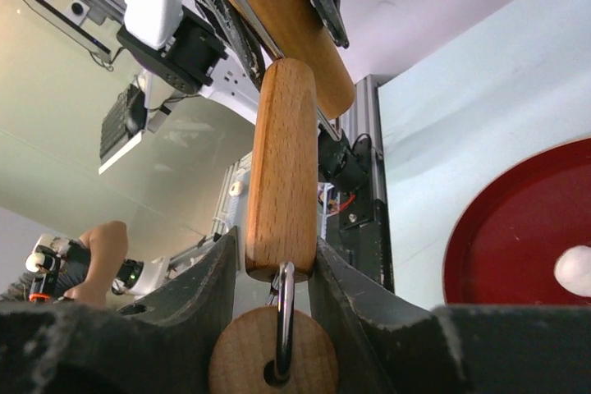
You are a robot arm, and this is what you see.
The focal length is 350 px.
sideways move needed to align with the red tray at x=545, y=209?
32cm right
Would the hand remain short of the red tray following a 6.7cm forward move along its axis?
Yes
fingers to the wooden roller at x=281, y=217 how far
4cm
